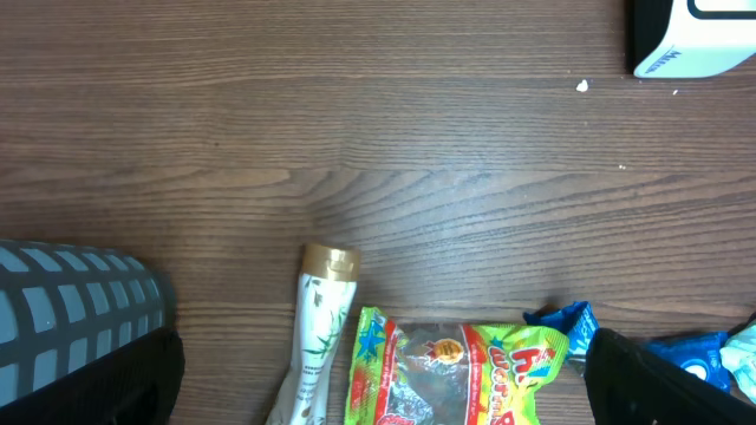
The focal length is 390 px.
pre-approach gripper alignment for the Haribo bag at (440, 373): right by 5 centimeters, down by 18 centimeters
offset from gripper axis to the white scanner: right by 25 centimeters, up by 7 centimeters
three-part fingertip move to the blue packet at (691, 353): right by 26 centimeters, down by 17 centimeters, forward by 17 centimeters
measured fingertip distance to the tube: 21 centimeters
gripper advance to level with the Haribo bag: 15 centimeters
